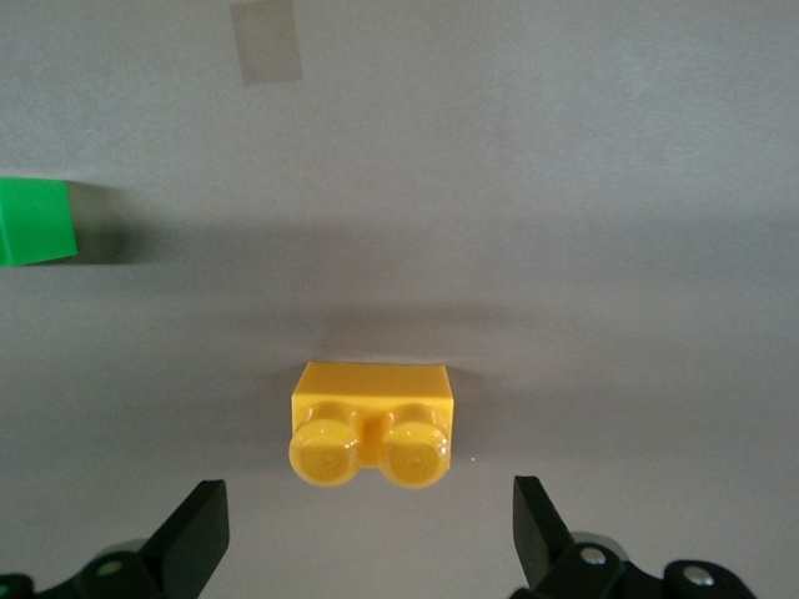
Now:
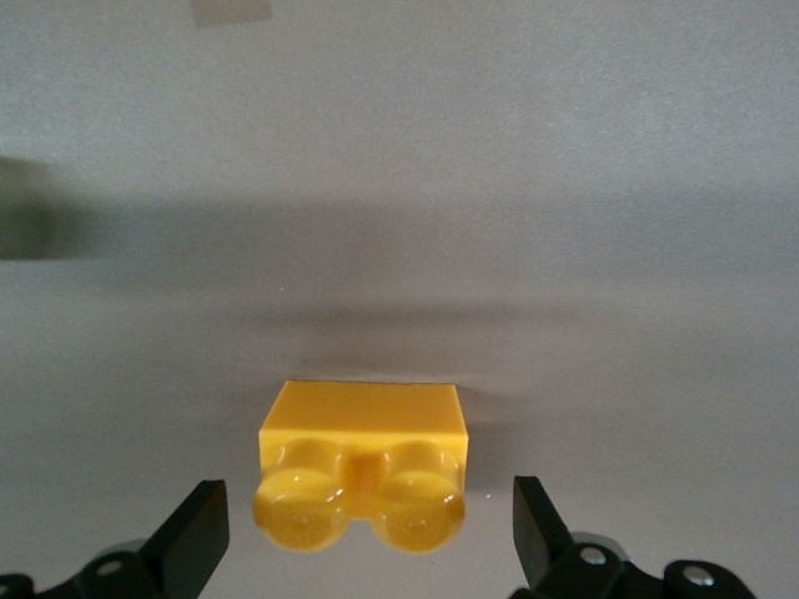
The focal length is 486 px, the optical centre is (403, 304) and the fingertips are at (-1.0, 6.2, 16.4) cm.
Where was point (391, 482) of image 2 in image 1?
[394, 431]
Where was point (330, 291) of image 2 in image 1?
[344, 289]
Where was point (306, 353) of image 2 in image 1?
[325, 340]
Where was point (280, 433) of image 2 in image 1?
[307, 397]
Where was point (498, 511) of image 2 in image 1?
[483, 471]
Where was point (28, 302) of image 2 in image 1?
[104, 298]
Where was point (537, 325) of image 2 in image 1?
[511, 317]
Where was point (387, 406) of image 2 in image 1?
[390, 379]
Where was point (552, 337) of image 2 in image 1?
[524, 327]
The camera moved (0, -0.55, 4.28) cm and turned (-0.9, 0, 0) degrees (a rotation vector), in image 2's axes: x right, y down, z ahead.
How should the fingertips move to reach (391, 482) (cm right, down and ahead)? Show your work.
In image 1: (394, 431)
Lens distortion: small
Corrected for the turn = (394, 431) rotated by (0.9, 0, 0) degrees = (394, 423)
Shift in y = 423 − 482 = -59 px
Pixels from centre = 423 − 304 = 119 px
Depth = (focal length × move down − pixels from centre × move ahead) ÷ shift = (486 × (-0.55) − 119 × 4.28) ÷ (-59) = (-267.3 − 509.32) ÷ (-59) = -776.62 ÷ (-59) = 13.2 cm
Right of the camera = (x − centre x) × depth ÷ focal length = (391 − 403) × 13.2 ÷ 486 = -0.3 cm
Down from the camera = (y − centre y) × depth ÷ focal length = (482 − 304) × 13.2 ÷ 486 = 4.8 cm
Offset = (right, down, depth) − fingertips = (-0.3, 4.8, 13.2) − (-1.0, 6.2, 16.4) = (0.7, -1.4, -3.2) cm
Is that point where the fingertips would close? maybe
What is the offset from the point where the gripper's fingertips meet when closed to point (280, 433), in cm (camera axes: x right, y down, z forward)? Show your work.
In image 1: (307, 397)
Lens distortion: small
Corrected for the turn = (307, 397) rotated by (0.9, 0, 0) degrees = (307, 389)
Shift in y = 389 − 433 = -44 px
Pixels from centre = 389 − 304 = 85 px
Depth = (focal length × move down − pixels from centre × move ahead) ÷ shift = (486 × (-0.55) − 85 × 4.28) ÷ (-44) = (-267.3 − 363.8) ÷ (-44) = -631.1 ÷ (-44) = 14.3 cm
Right of the camera = (x − centre x) × depth ÷ focal length = (280 − 403) × 14.3 ÷ 486 = -3.6 cm
Down from the camera = (y − centre y) × depth ÷ focal length = (433 − 304) × 14.3 ÷ 486 = 3.8 cm
Offset = (right, down, depth) − fingertips = (-3.6, 3.8, 14.3) − (-1.0, 6.2, 16.4) = (-2.6, -2.4, -2.1) cm
Is that point where the fingertips would close? no
